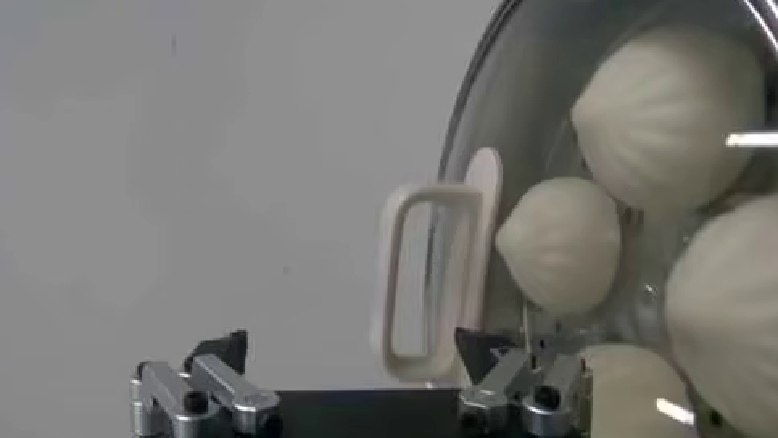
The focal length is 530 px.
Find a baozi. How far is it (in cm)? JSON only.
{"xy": [669, 108], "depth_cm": 20.2}
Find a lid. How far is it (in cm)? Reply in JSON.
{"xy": [516, 92], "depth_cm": 30.0}
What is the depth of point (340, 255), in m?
0.582
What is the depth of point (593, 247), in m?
0.279
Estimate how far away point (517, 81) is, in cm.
29.5
